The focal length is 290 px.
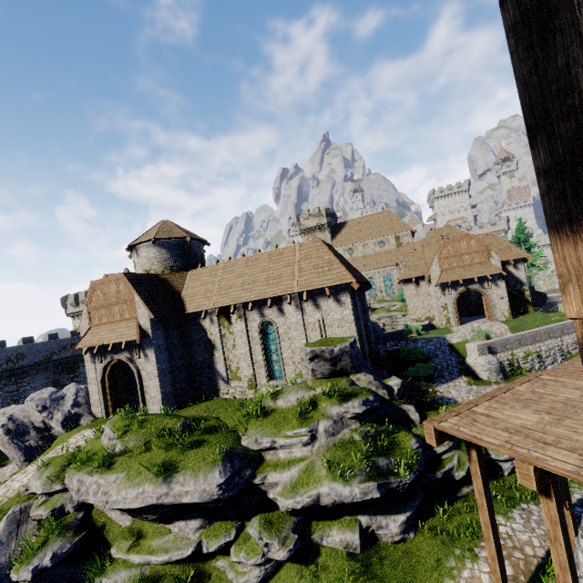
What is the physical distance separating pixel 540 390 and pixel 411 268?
28141 mm

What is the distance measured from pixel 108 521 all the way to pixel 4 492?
24.0 feet

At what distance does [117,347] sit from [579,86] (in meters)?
22.2

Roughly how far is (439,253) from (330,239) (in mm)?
30302

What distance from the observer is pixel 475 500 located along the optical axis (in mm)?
11852

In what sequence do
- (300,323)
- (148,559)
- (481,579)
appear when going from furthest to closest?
(300,323) → (148,559) → (481,579)

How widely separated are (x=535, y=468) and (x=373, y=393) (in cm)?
743

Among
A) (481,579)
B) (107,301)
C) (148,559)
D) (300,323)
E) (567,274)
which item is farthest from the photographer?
(107,301)

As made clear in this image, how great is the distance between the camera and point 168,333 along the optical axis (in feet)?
63.4

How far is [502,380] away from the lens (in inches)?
818

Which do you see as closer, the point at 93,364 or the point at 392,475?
the point at 392,475

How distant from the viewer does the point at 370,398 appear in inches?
488

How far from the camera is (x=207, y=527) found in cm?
1070

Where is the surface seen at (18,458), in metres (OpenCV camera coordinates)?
(-16.39, 10.04, 17.52)

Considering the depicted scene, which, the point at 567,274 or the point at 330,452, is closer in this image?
the point at 567,274

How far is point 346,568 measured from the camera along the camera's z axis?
9.43 metres

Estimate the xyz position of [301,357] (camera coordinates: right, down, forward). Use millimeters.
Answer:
(518, 3267, 14422)

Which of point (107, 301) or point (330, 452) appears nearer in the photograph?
point (330, 452)

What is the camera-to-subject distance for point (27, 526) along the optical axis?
38.4 ft

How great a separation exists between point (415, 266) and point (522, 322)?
38.9ft

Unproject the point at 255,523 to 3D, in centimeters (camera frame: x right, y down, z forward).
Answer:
(-126, 811, 1020)

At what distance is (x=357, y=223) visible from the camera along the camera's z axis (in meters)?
59.6

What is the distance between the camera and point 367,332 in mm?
20391
